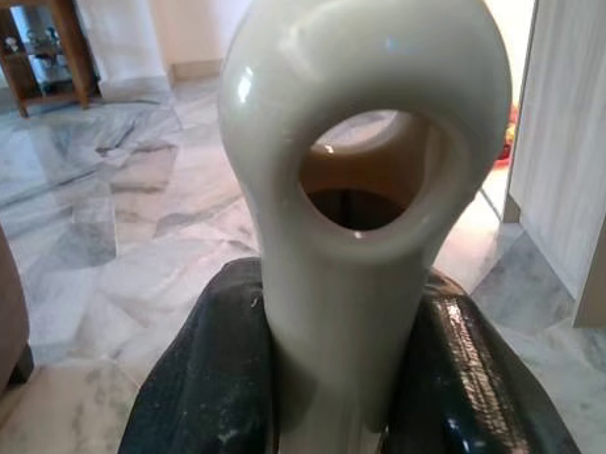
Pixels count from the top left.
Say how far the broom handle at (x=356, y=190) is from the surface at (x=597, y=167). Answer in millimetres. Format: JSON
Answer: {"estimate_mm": 1029}
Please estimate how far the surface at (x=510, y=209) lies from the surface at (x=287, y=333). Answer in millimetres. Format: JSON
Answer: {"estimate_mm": 1406}
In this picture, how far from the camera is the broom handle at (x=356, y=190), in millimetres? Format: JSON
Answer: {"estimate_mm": 68}
